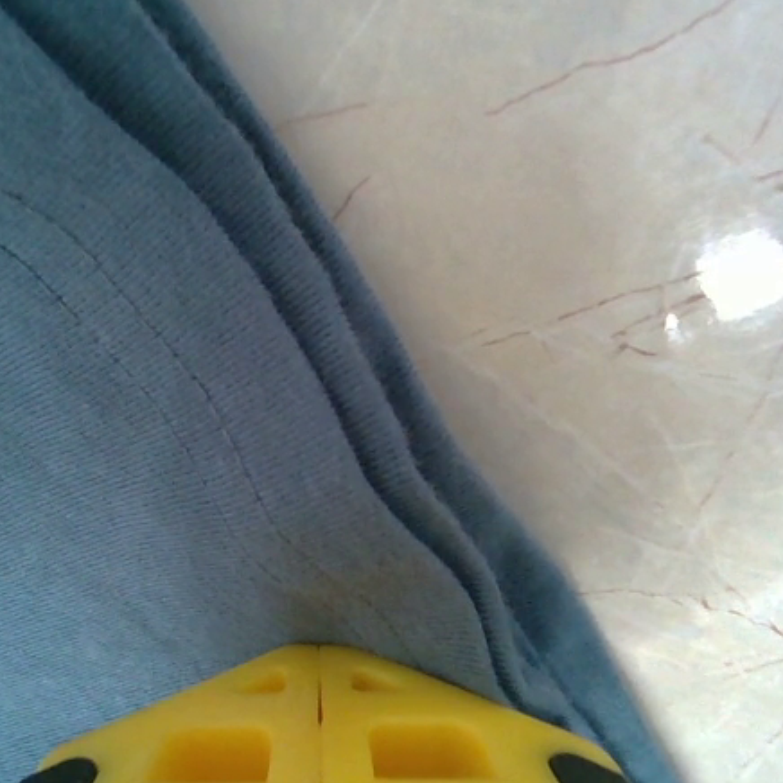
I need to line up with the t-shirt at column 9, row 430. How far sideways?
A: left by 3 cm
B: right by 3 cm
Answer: A: left by 3 cm
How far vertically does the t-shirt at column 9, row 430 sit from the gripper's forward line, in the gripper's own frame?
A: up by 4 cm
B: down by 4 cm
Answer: A: up by 4 cm
